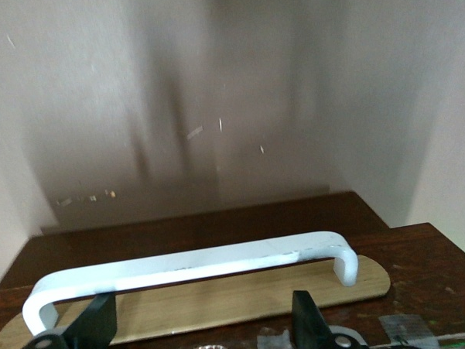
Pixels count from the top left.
<question>Please give the horizontal and the vertical move that line up the jaws with the small white scrap seen at (199, 129). Roughly is fine. Write numbers in words.</question>
<answer>left by zero inches and up by four inches</answer>
<question>Is the white loop handle to your left, gripper-wise?</question>
<answer>yes</answer>
<question>Along the approach axis only, how far from the fingertips to the small white scrap seen at (199, 129)? Roughly is fine. Write numbers in words.</question>
<answer>four inches</answer>
